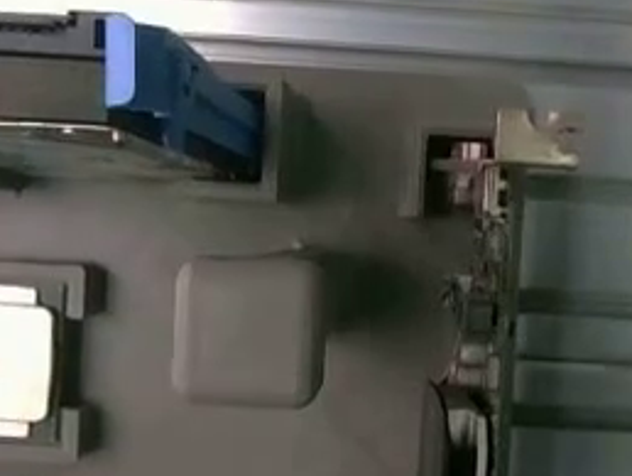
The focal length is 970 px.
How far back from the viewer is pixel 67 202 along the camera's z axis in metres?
0.338

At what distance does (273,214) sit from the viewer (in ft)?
1.088

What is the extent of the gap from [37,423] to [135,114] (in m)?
0.170

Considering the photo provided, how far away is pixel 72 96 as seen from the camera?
0.184m

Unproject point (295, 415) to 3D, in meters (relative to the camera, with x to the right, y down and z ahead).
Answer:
(-0.006, 0.061, 0.334)

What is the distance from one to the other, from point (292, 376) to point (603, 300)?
17.1 centimetres

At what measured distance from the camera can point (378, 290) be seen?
330mm

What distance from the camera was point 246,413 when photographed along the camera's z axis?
1.099ft

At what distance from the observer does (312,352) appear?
0.628ft

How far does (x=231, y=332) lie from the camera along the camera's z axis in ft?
0.629

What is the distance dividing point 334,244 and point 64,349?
9.6 cm

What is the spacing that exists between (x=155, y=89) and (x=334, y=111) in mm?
151

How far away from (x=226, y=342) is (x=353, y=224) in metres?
0.144

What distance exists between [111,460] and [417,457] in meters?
0.104

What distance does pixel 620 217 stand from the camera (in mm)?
325

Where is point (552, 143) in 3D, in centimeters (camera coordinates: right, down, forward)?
(5.1, -2.0, 20.5)

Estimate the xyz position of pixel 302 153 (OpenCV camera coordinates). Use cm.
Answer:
(-0.4, -2.8, 33.0)

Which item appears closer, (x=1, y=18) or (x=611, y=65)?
(x=1, y=18)

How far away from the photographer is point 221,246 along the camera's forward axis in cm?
33.3
